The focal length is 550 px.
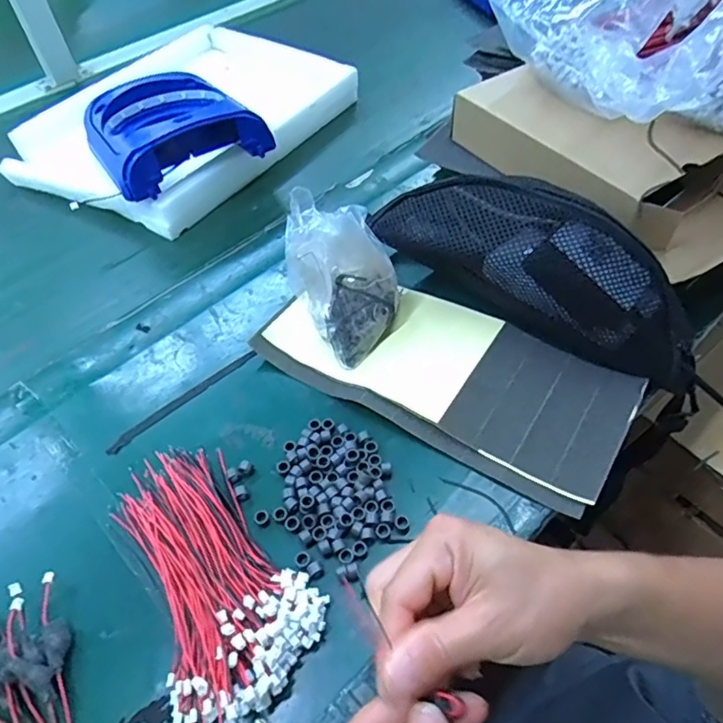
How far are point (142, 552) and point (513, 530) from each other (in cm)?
25.7

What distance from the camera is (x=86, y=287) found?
572mm

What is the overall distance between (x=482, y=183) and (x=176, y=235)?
13.43 inches

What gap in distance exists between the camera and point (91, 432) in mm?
445

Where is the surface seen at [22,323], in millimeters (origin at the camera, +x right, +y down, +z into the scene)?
(-337, -38, 541)

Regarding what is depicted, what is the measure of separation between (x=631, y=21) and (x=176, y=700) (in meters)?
0.613

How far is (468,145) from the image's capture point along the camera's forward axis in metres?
0.567

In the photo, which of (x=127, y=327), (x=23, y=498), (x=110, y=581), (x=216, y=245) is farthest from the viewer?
(x=216, y=245)

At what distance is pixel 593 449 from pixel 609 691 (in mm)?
178

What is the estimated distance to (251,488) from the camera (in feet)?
1.329

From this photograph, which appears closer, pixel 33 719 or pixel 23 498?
pixel 33 719

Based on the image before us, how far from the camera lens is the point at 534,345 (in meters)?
0.457

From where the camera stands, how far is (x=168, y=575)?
0.357m

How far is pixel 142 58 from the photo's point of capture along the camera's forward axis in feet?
2.637

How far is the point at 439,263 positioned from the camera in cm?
47.8

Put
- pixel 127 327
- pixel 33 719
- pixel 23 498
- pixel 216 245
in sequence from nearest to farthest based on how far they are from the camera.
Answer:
pixel 33 719
pixel 23 498
pixel 127 327
pixel 216 245

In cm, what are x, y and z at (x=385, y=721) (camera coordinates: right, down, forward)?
(1.1, 16.5, 24.9)

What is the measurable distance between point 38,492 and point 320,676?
255 mm

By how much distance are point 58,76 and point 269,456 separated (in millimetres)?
699

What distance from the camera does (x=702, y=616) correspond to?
0.284m

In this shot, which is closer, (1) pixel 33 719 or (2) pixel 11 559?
(1) pixel 33 719

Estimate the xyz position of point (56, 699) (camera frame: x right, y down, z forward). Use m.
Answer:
(-0.178, 0.198, 0.319)

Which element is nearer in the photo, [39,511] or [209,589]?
[209,589]
